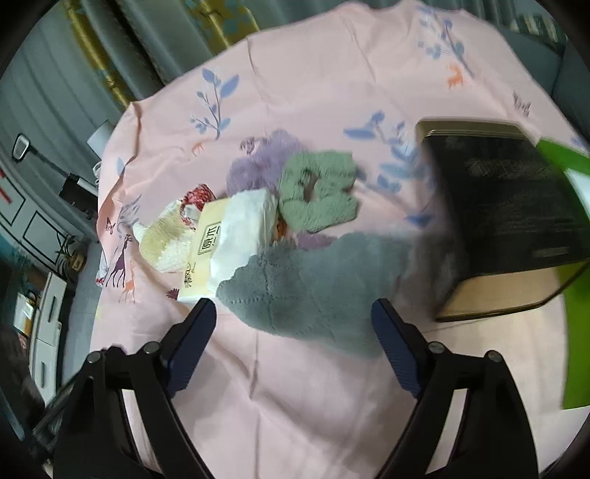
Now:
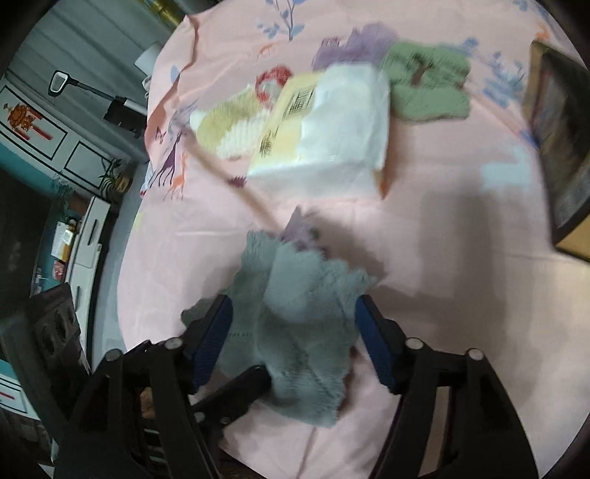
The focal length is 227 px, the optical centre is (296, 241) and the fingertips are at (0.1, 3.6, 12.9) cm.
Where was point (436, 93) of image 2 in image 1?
[324, 203]
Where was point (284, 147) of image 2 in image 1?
[200, 282]
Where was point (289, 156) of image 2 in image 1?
[203, 289]
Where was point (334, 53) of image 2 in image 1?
[244, 168]
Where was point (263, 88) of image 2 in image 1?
[185, 214]
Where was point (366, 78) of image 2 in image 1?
[259, 208]
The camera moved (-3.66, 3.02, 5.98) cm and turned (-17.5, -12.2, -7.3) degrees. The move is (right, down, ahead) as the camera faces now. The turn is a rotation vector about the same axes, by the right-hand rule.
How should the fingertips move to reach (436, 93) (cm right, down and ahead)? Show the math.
Match in image 1: (324, 203)
Lens distortion: too large to triangulate
Depth by eye ≈ 13.3 cm
Right of the camera ≈ 11.9 cm
Down from the camera ≈ -12.5 cm
From the fingertips = (right, down, depth) - fingertips = (11.9, -12.5, 13.3) - (0.1, 3.6, 12.9) = (11.8, -16.1, 0.4) cm
Between the fingers? no
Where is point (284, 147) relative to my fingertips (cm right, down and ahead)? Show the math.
Match in image 1: (200, 282)
Lens distortion: too large to triangulate
Depth by eye ≈ 14.1 cm
Right of the camera ≈ -0.8 cm
Down from the camera ≈ -6.2 cm
From the fingertips = (right, down, depth) - fingertips = (-0.8, -6.2, 14.1) - (0.1, 3.6, 12.9) = (-0.9, -9.8, 1.2) cm
Between the fingers? no
